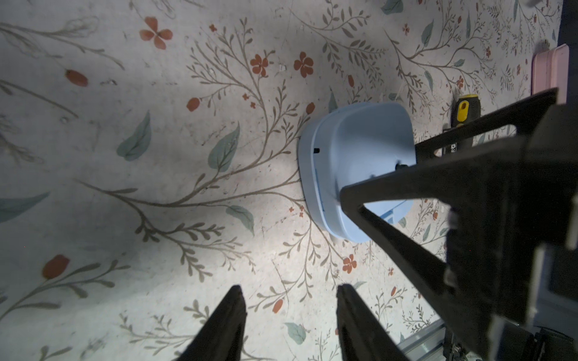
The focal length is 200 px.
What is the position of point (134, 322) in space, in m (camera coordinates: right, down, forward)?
(-0.086, 0.074, 0.113)

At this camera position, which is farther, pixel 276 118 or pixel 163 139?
pixel 276 118

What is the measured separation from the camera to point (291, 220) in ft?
0.514

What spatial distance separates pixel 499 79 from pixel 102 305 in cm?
51.8

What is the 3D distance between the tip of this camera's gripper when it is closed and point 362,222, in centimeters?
5.0

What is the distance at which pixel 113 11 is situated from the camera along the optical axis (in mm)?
97

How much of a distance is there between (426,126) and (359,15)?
137 mm

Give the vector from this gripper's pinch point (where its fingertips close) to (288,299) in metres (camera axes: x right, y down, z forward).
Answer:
(0.001, 0.039, 0.067)

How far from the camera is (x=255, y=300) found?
0.148 m

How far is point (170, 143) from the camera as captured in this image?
113mm

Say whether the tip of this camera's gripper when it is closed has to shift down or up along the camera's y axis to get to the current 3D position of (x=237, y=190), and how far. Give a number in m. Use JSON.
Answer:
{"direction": "up", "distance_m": 0.044}

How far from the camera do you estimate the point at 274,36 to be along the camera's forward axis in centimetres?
13.6

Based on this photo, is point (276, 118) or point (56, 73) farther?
point (276, 118)

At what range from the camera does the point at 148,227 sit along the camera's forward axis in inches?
4.41

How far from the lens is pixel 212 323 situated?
7.1 cm

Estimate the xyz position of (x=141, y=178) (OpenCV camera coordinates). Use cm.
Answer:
(-7.8, -0.1, 10.8)

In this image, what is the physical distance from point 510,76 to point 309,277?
1.495 feet

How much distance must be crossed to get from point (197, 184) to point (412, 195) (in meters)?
0.111

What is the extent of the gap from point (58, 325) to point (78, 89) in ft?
0.350

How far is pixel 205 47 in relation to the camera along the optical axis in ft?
0.384

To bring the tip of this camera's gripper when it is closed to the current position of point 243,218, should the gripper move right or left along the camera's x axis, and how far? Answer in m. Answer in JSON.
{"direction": "left", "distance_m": 0.031}

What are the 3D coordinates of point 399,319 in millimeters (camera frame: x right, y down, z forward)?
(135, 157, 244)

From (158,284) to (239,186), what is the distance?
7.0cm

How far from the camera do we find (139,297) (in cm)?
11.3
